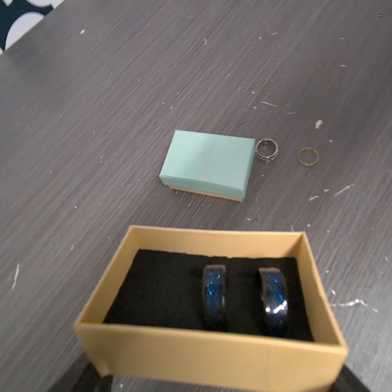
Query: how big is the closed mint box near (204, 161) lengthwise
Report lengths in centimetres.
Result: ~8.1 cm
Query: I'm wondering whether the closed mint box near (204, 161) is less wide than 2.7 cm. Yes or no?
Result: no
